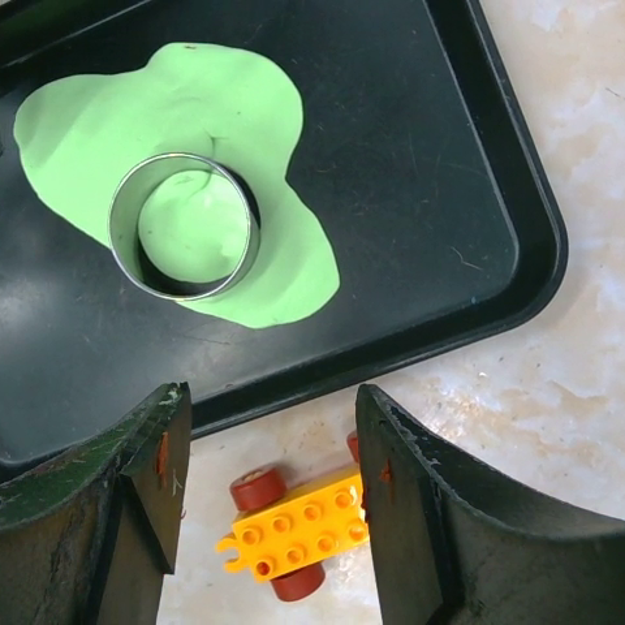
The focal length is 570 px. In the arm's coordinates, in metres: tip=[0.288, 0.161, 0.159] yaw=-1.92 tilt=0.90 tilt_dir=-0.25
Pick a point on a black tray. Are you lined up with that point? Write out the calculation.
Black tray: at (30, 348)
Where the gripper would land if lowered vertically: (310, 361)
Error right in the image: about -0.156 m
Error up in the image: about 0.006 m
Image right, in the arm's axes = (cos(yaw), sin(yaw)) = (cos(-1.92), sin(-1.92)) = (-0.342, -0.940)
Image up, in the arm's axes = (-sin(yaw), cos(yaw)) = (0.940, -0.342)
Move = error right * image right + error up * image up = -0.156 * (-0.342, -0.940) + 0.006 * (0.940, -0.342) = (0.059, 0.145) m
Target = tip + move = (0.288, 0.161) + (0.059, 0.145) = (0.347, 0.306) m
Distance to move = sqrt(0.059^2 + 0.145^2) = 0.157 m
Lined up (within 0.02 m)? 0.157 >= 0.02, so no
